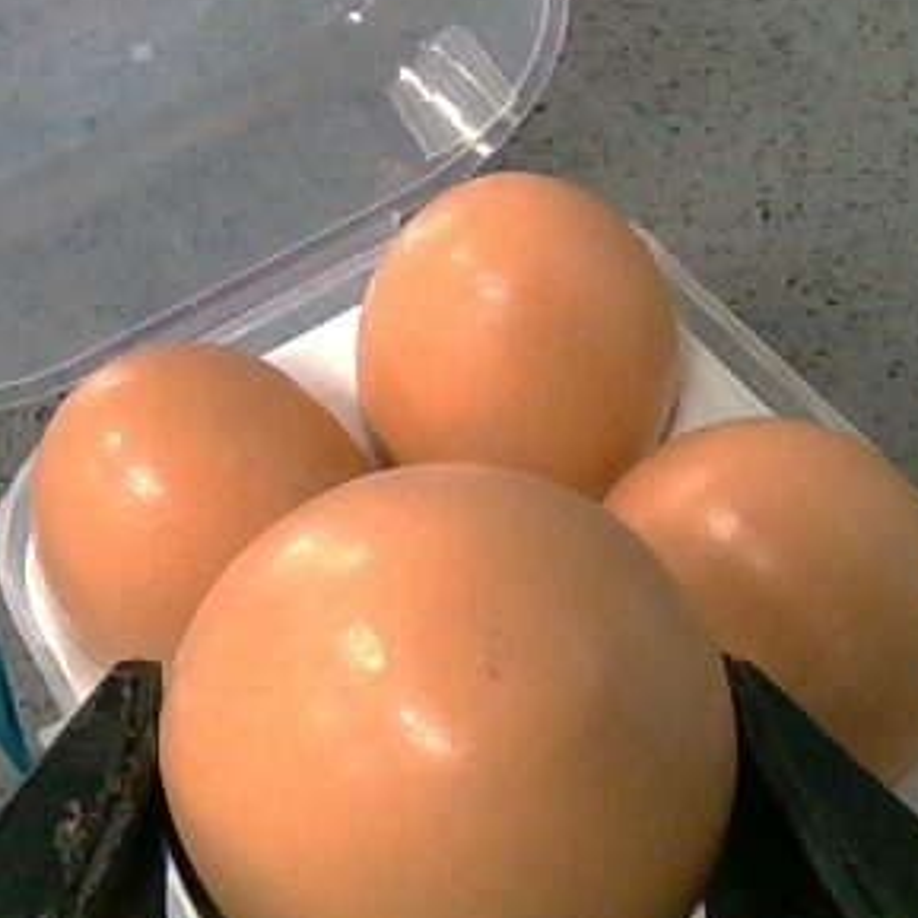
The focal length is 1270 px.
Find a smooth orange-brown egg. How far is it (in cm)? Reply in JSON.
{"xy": [449, 725], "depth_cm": 7.5}
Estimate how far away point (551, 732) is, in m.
0.075
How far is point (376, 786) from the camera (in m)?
0.076
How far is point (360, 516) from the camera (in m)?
0.085
